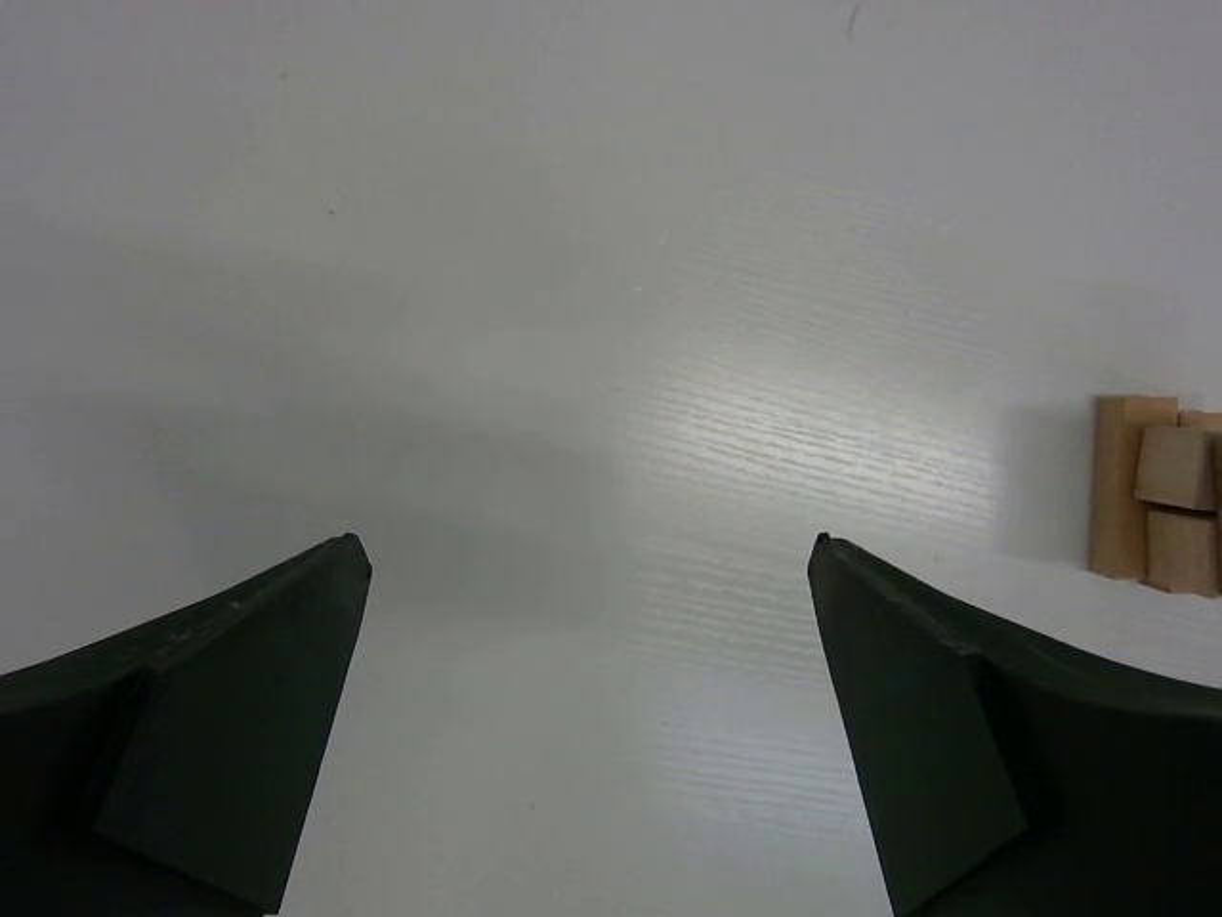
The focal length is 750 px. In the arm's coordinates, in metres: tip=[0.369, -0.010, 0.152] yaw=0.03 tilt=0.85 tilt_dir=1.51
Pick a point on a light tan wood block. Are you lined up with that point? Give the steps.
Light tan wood block: pixel (1117, 516)
Spot straight below the gripper: (562, 498)
Error right in the image ≈ 0.225 m
Error up in the image ≈ -0.012 m
Image right, in the arm's axes = (cos(yaw), sin(yaw)) = (cos(0.03), sin(0.03)) = (1.000, 0.030)
Image up, in the arm's axes = (-sin(yaw), cos(yaw)) = (-0.030, 1.000)
Move = error right · image right + error up · image up = 0.225 · (1.000, 0.030) + (-0.012) · (-0.030, 1.000) = (0.225, -0.005) m
Target = tip + move = (0.369, -0.010) + (0.225, -0.005) = (0.594, -0.015) m
Distance to move = √(0.225² + (-0.005)²) = 0.225 m
Lined up (within 0.02 m)? 0.225 ≥ 0.02, so no
